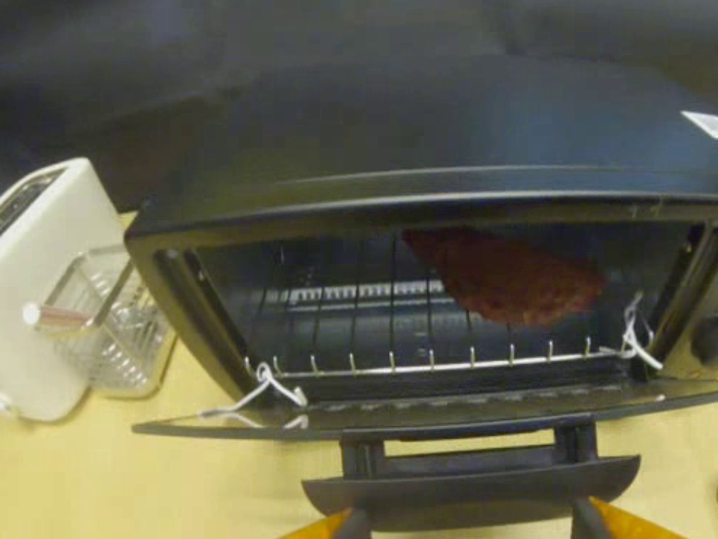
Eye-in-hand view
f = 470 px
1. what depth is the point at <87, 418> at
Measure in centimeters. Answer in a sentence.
The range from the camera to the point at <87, 418> is 34.4 centimeters.
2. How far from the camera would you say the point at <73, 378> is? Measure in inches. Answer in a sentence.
Looking through the camera, the point at <73, 378> is about 14.0 inches away.
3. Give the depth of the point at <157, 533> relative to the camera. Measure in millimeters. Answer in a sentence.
The range from the camera to the point at <157, 533> is 250 millimeters.
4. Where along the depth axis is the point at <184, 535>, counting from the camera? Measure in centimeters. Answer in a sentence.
From the lens, the point at <184, 535> is about 24.7 centimeters away.
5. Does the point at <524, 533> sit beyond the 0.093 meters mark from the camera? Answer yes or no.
yes
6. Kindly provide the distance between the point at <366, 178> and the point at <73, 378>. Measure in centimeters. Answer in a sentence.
A straight line from the point at <366, 178> to the point at <73, 378> would be 36.3 centimeters long.
